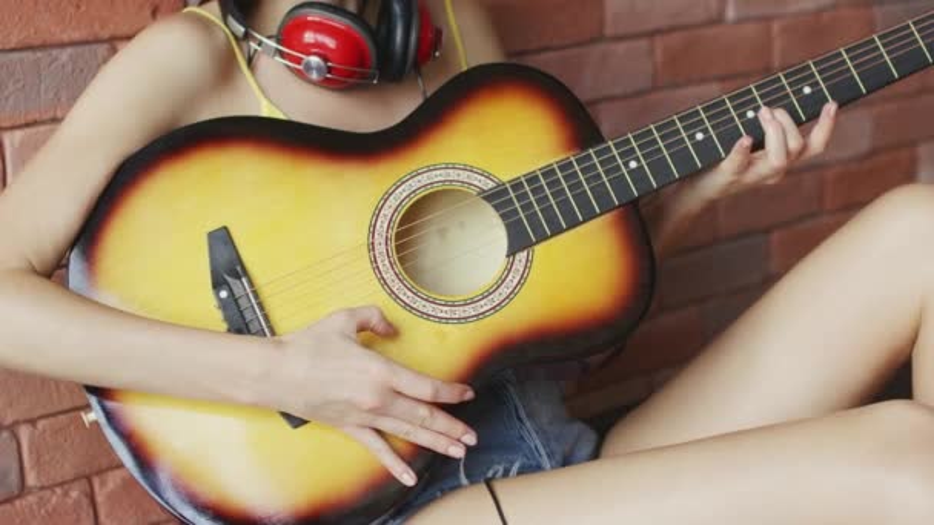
Input: Does the guitar sound hole have a width larger than 0.46 feet?
1: No 2: Yes
Output: 1
Input: which one is more distant the brick near [599, 68] or the guitar string near [653, 149]
1: the guitar string 2: the brick
Output: 2
Input: What's the distance from my viewpoint to the guitar bridge?
1: 4 feet 2: 2 feet 3: 9 feet
Output: 1
Input: The guitar string near [653, 149] length?
Output: 2 feet
